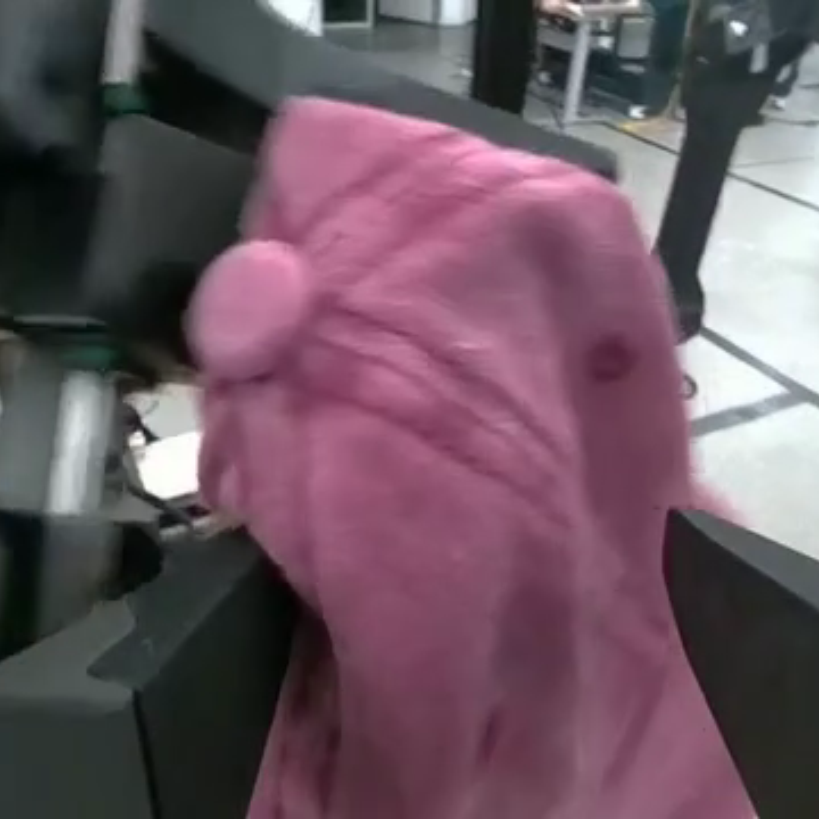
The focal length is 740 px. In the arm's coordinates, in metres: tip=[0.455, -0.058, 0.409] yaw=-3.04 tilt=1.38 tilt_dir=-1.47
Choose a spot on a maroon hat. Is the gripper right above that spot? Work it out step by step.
Maroon hat: at (460, 456)
Where the gripper would land: (487, 544)
Error right in the picture ≈ -0.006 m
Error up in the picture ≈ -0.007 m, after correcting for the viewing angle (in raw pixels, the point is above the landing spot)
Picture right, in the arm's axes = (cos(yaw), sin(yaw)) = (cos(-3.04), sin(-3.04)) = (-0.995, -0.101)
Picture up, in the arm's axes = (-sin(yaw), cos(yaw)) = (0.101, -0.995)
Move = error right × picture right + error up × picture up = -0.006 × (-0.995, -0.101) + (-0.007) × (0.101, -0.995) = (0.005, 0.008) m
New position = tip + move = (0.455, -0.058) + (0.005, 0.008) = (0.460, -0.050) m
Length of the move = √(0.005² + 0.008²) = 0.009 m
Lined up (within 0.02 m)? 0.009 < 0.02, so yes
